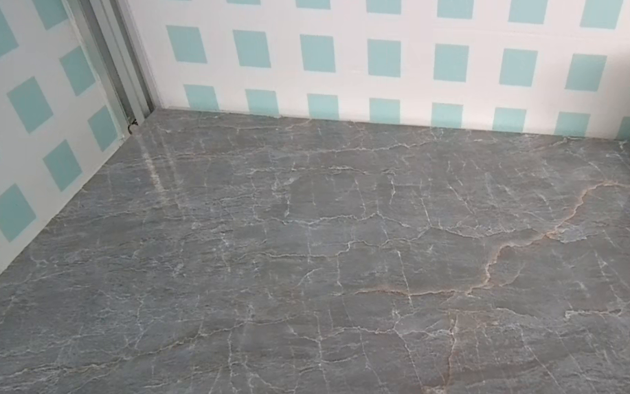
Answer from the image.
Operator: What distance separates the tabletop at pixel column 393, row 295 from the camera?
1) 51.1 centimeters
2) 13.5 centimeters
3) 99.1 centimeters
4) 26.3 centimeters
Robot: 4
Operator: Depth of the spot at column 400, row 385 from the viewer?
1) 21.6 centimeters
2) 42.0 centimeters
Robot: 1
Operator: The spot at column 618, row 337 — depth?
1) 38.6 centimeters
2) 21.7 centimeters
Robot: 2
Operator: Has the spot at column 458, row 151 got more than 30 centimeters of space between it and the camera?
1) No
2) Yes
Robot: 2
